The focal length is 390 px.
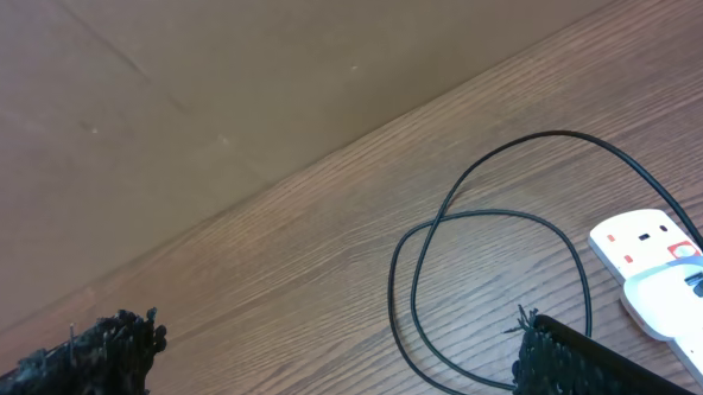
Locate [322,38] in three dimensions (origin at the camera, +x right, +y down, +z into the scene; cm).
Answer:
(-3.2, -17.6, 42.2)

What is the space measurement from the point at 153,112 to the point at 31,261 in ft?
1.196

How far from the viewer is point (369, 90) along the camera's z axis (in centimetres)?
49.6

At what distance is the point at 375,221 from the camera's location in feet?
1.610

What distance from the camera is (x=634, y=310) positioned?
1.011 ft

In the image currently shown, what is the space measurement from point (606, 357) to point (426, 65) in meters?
0.464

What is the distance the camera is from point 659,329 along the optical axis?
295 millimetres

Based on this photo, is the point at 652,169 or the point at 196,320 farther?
the point at 196,320

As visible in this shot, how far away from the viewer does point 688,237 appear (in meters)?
0.354

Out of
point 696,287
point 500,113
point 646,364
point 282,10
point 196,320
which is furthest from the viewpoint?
point 196,320

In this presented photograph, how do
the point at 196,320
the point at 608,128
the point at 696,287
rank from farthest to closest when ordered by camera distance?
the point at 196,320 → the point at 608,128 → the point at 696,287

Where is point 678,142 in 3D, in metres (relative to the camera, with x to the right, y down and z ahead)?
(0.327, -0.055, 0.391)

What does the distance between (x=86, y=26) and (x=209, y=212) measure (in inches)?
12.42

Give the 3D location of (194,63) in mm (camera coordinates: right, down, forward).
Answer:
(-169, -144, 404)

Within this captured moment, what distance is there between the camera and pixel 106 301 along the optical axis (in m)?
0.630

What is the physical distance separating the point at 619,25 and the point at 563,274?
1.056 feet

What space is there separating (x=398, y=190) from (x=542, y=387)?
0.413 m

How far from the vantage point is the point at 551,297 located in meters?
0.378

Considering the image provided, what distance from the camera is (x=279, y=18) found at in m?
0.391

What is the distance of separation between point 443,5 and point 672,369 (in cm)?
40.4

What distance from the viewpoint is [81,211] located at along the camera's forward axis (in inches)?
20.71

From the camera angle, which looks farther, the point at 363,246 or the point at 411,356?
the point at 363,246

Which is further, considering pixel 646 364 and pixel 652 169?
pixel 652 169
